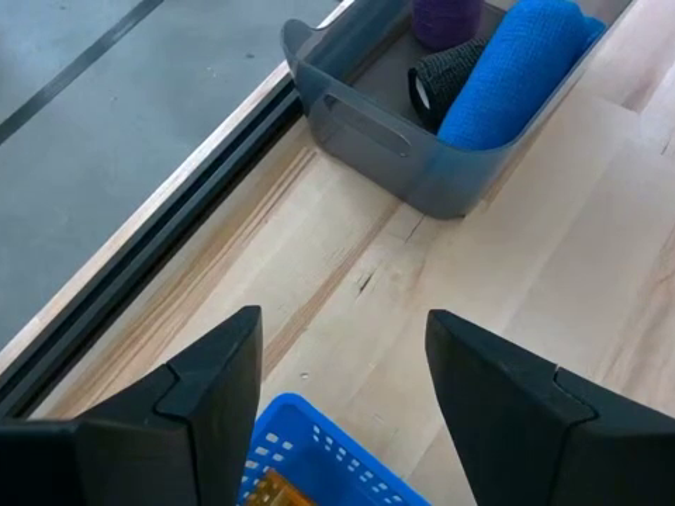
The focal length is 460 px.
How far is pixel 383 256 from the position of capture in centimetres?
27.7

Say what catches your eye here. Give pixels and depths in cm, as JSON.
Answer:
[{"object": "small blue roll", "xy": [511, 70], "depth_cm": 24.6}]

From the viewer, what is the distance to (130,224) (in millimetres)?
285

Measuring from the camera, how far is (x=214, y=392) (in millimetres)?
65

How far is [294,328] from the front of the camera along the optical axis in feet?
0.86

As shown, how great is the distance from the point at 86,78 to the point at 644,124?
1721 mm

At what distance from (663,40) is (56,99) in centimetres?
171.8

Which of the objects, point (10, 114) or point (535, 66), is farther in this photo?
point (10, 114)

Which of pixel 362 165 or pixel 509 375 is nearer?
pixel 509 375

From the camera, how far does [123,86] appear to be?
1.51 metres

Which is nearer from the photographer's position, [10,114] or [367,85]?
[367,85]

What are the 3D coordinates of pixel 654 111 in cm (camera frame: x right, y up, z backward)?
(20.5, 9.2, -31.1)

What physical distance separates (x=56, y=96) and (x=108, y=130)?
0.936ft

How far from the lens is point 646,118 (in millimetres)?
309

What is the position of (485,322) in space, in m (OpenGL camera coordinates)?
(0.082, -0.039, -0.258)

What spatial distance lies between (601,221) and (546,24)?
0.382ft

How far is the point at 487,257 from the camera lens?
0.27 meters

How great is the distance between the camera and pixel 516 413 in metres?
0.07
